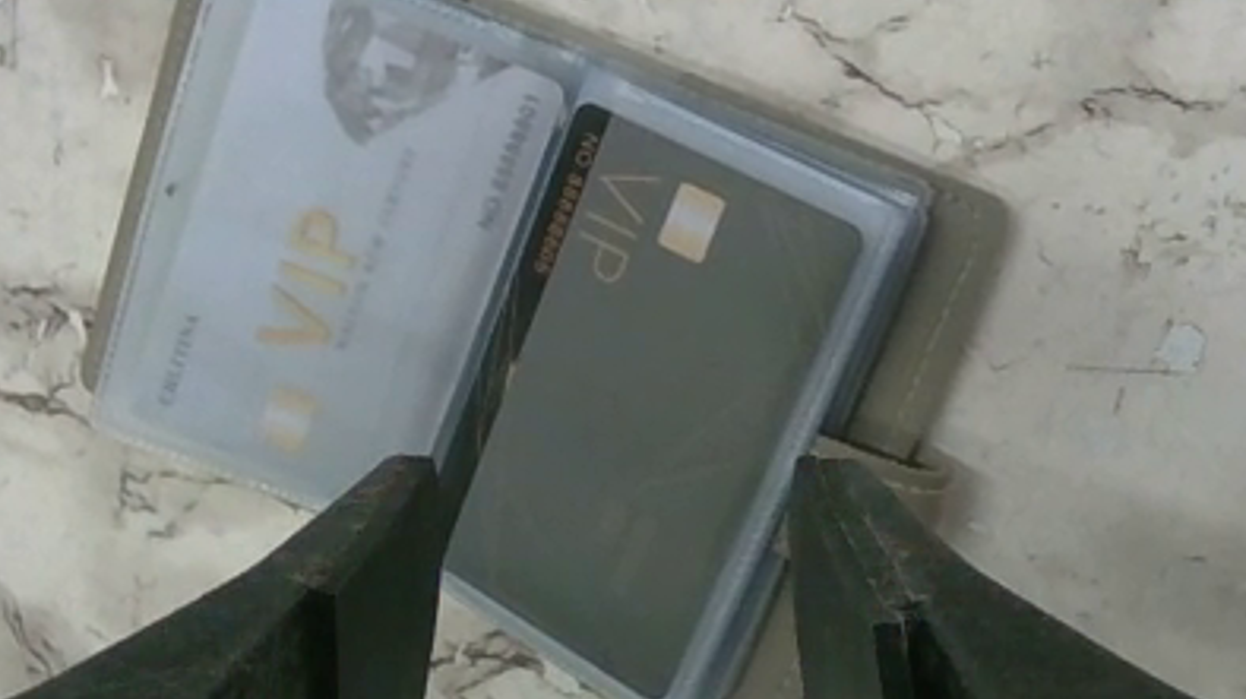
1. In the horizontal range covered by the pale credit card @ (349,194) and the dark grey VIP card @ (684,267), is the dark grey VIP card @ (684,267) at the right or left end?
right
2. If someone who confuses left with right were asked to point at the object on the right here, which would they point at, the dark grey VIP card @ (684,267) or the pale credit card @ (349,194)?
the pale credit card
